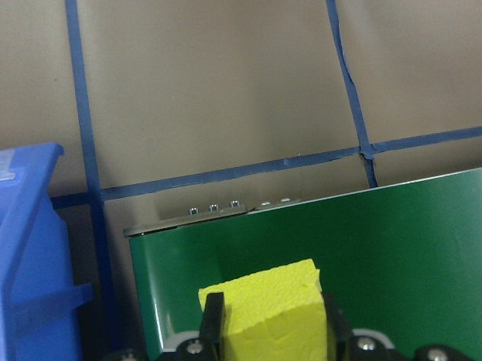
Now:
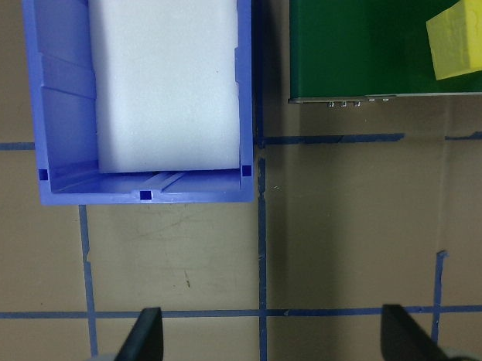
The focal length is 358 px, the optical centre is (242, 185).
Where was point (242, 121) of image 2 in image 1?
out of view
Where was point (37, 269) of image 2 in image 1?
out of view
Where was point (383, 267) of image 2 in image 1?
out of view
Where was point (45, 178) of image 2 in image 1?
out of view
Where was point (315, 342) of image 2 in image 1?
out of view
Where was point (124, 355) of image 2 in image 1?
on the gripper
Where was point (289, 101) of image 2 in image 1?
out of view
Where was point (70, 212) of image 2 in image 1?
out of view
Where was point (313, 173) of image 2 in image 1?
out of view
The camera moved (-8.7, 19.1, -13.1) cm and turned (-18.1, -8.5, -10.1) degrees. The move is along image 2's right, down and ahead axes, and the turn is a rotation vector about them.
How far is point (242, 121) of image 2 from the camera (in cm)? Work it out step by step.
Same point in image 1: out of view, so can't triangulate
Depth ~ 32.6 cm
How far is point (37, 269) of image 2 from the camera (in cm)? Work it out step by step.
Same point in image 1: out of view, so can't triangulate
Depth ~ 49.9 cm
